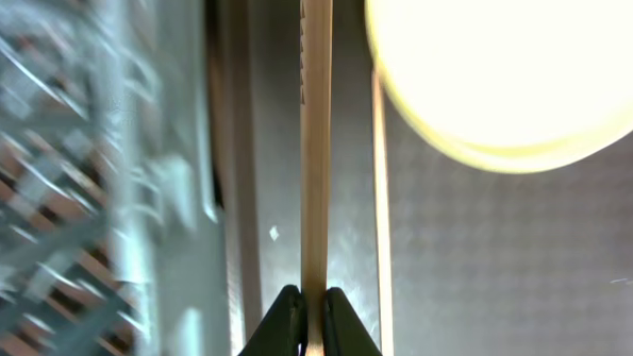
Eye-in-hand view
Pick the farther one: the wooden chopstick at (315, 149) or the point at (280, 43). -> The point at (280, 43).
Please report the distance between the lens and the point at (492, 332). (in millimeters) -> 233 millimeters.
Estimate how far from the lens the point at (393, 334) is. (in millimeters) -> 230 millimeters.
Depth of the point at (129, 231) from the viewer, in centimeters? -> 20.1 centimeters.
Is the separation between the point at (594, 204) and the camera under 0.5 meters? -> Yes.
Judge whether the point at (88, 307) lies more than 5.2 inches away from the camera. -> Yes.
